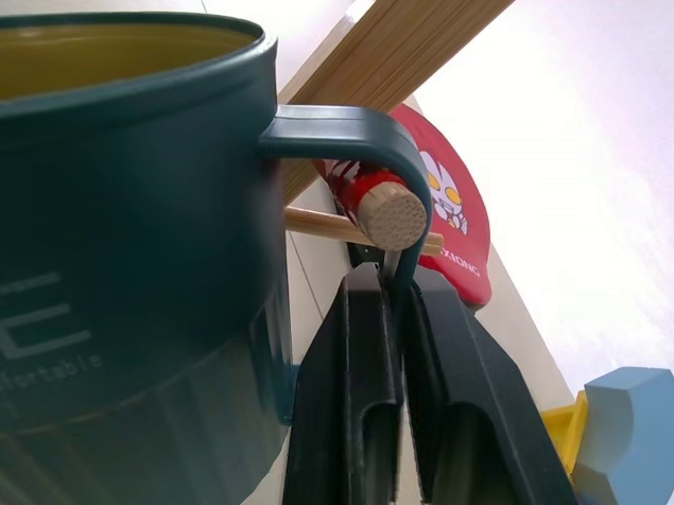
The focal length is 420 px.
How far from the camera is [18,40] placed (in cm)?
9.4

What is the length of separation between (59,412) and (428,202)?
0.067 m

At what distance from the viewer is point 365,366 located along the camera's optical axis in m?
0.062

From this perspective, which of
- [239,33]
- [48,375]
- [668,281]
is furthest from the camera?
[668,281]

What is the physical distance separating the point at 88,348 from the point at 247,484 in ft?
0.221

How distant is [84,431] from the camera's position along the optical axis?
0.069 m

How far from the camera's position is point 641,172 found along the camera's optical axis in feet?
1.706

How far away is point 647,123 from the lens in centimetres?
51.3

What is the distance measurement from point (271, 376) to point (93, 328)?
1.78 inches

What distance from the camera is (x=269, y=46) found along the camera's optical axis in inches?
2.59

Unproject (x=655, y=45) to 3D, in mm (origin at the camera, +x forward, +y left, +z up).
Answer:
(503, -383, 250)

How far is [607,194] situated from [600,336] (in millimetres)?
187

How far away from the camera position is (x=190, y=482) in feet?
0.296

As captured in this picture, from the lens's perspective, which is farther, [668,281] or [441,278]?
[668,281]

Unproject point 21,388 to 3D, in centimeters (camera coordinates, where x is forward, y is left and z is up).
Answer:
(6.1, 4.7, -2.0)

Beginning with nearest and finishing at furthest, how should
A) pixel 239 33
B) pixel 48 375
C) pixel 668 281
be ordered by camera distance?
pixel 48 375, pixel 239 33, pixel 668 281

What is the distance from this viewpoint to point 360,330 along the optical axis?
2.68 inches

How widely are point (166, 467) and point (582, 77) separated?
650 mm

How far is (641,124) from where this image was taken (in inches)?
20.32

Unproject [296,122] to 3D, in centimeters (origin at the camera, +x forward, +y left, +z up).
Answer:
(6.9, 0.7, 2.1)

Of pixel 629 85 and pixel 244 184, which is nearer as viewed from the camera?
pixel 244 184

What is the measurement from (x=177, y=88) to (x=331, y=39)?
3.36 inches

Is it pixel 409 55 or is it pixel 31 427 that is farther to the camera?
pixel 409 55
